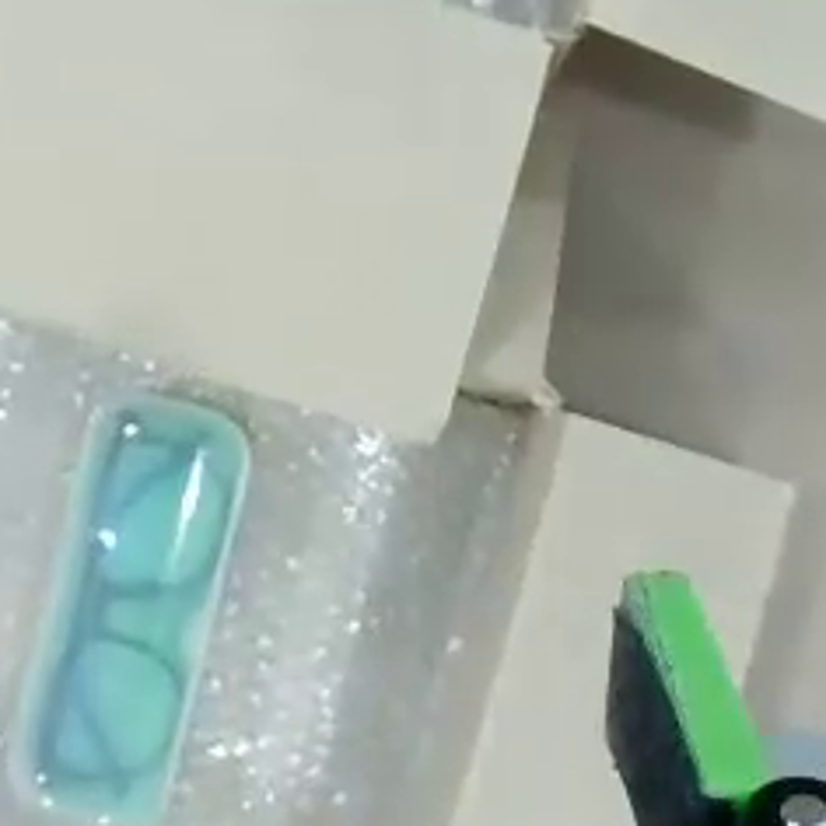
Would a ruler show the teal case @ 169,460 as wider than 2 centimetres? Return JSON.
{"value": true}
